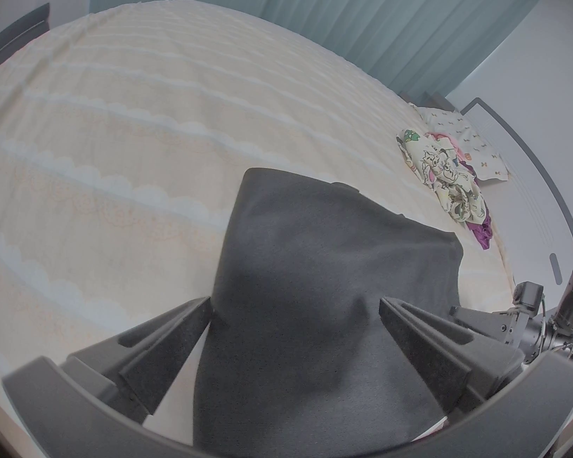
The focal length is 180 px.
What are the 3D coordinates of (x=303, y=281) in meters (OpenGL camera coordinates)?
(0.010, -0.032, -0.107)

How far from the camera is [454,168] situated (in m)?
0.333

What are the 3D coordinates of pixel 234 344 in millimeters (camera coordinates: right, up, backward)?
(-27, -59, -85)

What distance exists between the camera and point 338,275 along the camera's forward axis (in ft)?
0.404

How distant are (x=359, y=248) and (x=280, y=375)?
0.106 m

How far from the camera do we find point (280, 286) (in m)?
0.099

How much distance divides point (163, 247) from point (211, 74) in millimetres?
237

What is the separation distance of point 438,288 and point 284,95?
339mm

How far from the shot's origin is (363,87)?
0.521 meters

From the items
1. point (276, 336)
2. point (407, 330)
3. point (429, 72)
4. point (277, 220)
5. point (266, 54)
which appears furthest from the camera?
point (429, 72)

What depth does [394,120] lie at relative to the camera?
461 millimetres

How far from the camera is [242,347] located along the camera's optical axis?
85mm

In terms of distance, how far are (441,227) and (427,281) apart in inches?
7.53

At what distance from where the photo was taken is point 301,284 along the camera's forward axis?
0.104 m

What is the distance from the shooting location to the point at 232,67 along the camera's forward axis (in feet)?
0.706

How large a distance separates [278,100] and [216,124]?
11.7 cm

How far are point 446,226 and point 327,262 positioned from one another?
0.343 m

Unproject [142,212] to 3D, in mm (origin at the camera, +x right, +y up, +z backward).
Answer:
(-93, 9, -100)

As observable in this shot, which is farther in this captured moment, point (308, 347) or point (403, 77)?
point (403, 77)

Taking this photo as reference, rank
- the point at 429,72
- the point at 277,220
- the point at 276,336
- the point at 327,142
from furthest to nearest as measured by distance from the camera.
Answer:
the point at 429,72, the point at 327,142, the point at 277,220, the point at 276,336

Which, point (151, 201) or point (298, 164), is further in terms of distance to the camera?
point (298, 164)

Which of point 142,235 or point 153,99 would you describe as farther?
point 153,99

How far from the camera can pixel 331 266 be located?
123 millimetres
